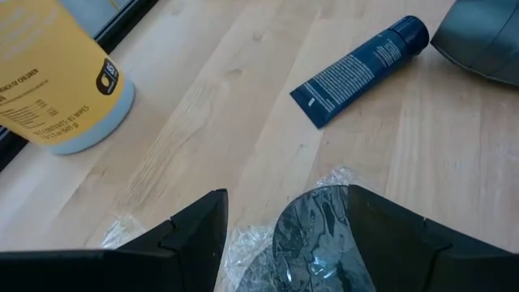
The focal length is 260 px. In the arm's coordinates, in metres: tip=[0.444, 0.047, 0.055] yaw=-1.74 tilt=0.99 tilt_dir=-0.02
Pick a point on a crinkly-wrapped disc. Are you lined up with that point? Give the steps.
Crinkly-wrapped disc: at (320, 235)
Where the gripper would land if it went straight down: (297, 228)
Gap right in the picture ≈ 0.012 m
Gap up in the picture ≈ -0.004 m
Picture right, in the arm's axes = (cos(yaw), sin(yaw)) = (cos(-1.74), sin(-1.74)) = (-0.168, -0.986)
Picture up, in the arm's axes = (-sin(yaw), cos(yaw)) = (0.986, -0.168)
Move = gap right * picture right + gap up * picture up = 0.012 * (-0.168, -0.986) + (-0.004) * (0.986, -0.168) = (-0.006, -0.011) m
Goal = tip + move = (0.444, 0.047) + (-0.006, -0.011) = (0.438, 0.036) m
Distance to move = sqrt((-0.006)^2 + (-0.011)^2) = 0.013 m
Lined up (within 0.02 m)? 0.013 < 0.02, so yes
